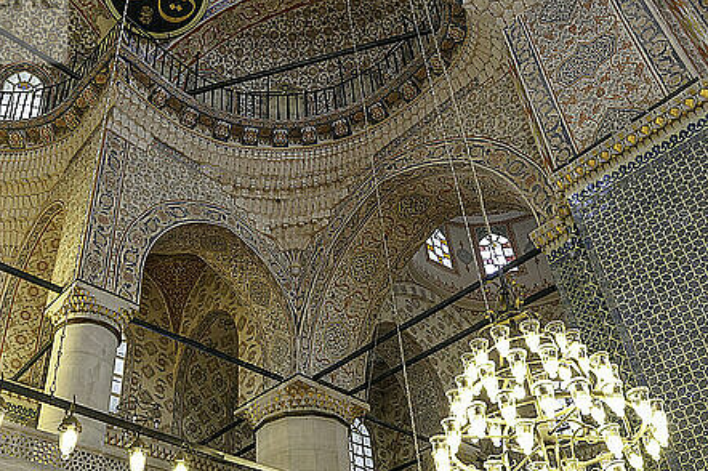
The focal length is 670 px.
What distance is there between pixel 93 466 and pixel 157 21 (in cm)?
689

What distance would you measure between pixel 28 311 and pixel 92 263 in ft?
7.37

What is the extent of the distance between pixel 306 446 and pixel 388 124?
4.28 metres

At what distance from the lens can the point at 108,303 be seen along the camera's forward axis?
6704mm

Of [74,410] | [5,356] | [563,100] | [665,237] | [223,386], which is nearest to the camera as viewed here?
[74,410]

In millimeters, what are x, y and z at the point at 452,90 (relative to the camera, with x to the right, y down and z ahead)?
(1172, -1735, 8214)

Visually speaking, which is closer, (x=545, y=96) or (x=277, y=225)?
(x=545, y=96)

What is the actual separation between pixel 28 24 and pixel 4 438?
7.53 meters

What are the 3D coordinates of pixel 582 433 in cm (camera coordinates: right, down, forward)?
(144, 125, 428)

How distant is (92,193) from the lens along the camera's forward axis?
24.0 feet

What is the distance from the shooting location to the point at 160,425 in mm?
9057

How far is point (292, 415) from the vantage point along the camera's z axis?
8031 mm

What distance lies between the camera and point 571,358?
4441 millimetres

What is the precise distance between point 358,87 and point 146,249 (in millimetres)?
4674

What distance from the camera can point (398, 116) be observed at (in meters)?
8.92

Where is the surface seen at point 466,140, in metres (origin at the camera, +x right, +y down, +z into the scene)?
(1.29, -1.10, 7.89)

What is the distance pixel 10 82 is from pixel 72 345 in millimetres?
5479

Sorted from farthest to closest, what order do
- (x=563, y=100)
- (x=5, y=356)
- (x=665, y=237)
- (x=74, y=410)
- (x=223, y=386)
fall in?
1. (x=223, y=386)
2. (x=5, y=356)
3. (x=563, y=100)
4. (x=665, y=237)
5. (x=74, y=410)

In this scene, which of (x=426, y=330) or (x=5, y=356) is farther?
(x=426, y=330)

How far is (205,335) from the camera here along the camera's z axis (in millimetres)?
10316

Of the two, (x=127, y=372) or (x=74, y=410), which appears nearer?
(x=74, y=410)

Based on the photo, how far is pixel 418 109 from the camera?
8.68 m

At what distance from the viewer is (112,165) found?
302 inches
